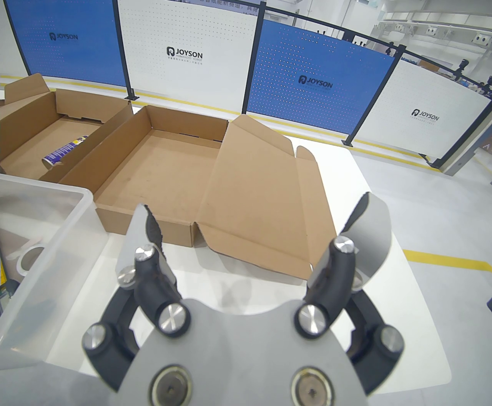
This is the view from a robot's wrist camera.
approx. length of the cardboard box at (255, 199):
480 millimetres
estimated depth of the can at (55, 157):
311 millimetres
